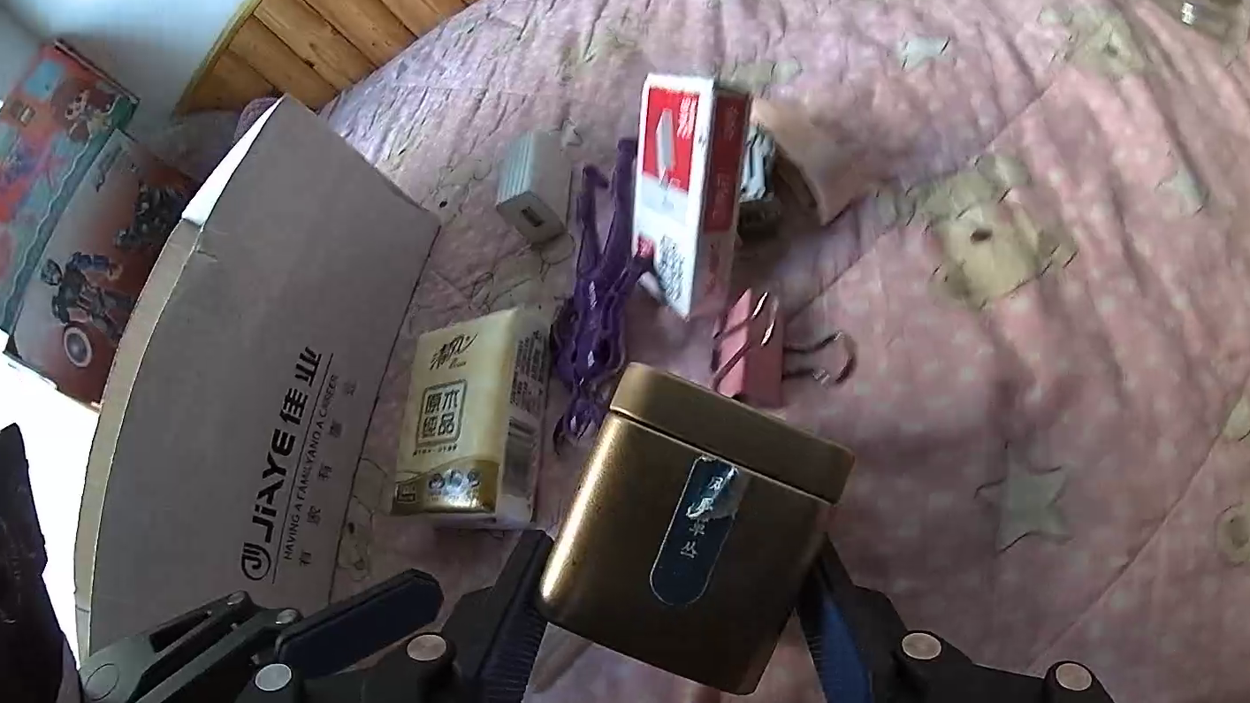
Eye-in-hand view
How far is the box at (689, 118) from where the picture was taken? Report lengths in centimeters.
13.2

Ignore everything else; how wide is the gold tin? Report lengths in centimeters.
4.4

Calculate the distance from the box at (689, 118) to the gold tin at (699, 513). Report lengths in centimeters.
10.3

